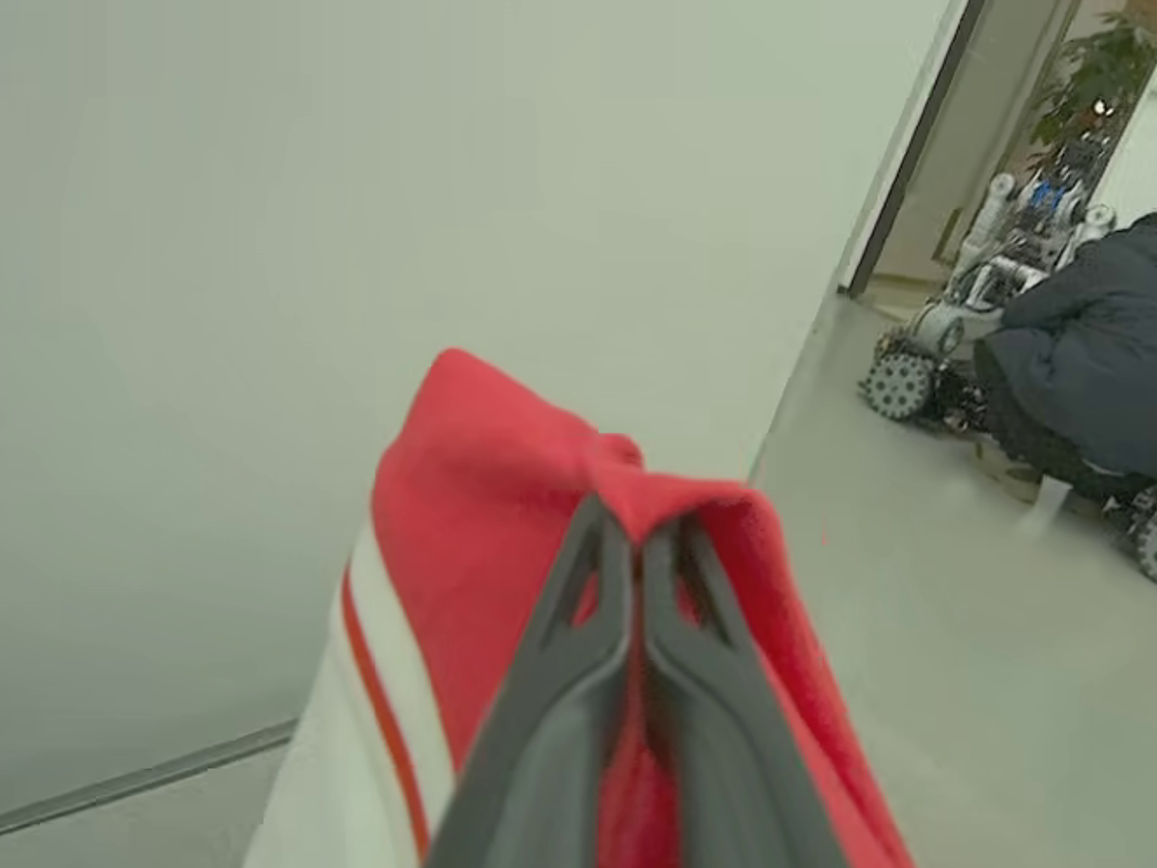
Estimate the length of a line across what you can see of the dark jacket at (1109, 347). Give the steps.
Real span ~ 65.3 cm
Edge pixels: (1090, 461), (1129, 228)
Span in pixels = sqrt((1129 - 1090)**2 + (461 - 228)**2) = 236 px
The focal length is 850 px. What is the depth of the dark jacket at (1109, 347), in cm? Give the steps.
Depth = focal length * real span / span in pixels = 850 * 65.3 / 236 = 235.2 cm
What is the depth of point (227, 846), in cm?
35.5
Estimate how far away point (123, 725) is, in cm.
69.6
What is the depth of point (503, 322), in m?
0.76
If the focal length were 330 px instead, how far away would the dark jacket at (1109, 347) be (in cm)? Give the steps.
Depth = focal length * real span / span in pixels = 330 * 65.3 / 236 = 91.3 cm
